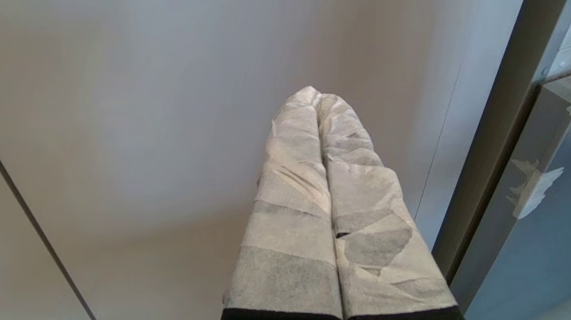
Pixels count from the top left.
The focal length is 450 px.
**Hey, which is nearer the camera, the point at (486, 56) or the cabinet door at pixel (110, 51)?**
The cabinet door at pixel (110, 51).

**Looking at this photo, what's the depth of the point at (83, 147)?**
About 14.6 inches.

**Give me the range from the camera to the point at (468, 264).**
About 31.5 inches.

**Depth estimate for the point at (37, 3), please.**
About 11.1 inches.

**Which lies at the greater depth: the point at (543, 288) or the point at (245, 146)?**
The point at (543, 288).

